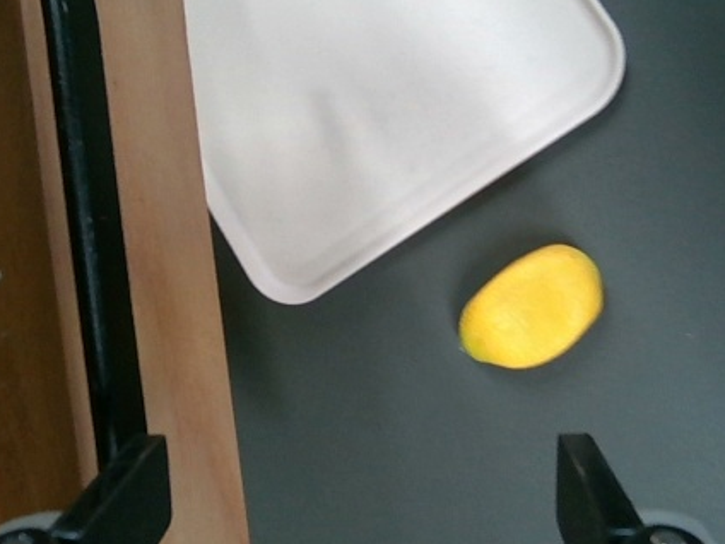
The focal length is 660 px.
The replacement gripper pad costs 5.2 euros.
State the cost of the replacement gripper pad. 5.2 euros
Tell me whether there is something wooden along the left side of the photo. Yes, there is a wooden structure along the left side.
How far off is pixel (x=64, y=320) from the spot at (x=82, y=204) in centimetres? 3.5 centimeters
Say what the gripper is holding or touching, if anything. Nothing
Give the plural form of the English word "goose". Geese
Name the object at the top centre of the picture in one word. Tray
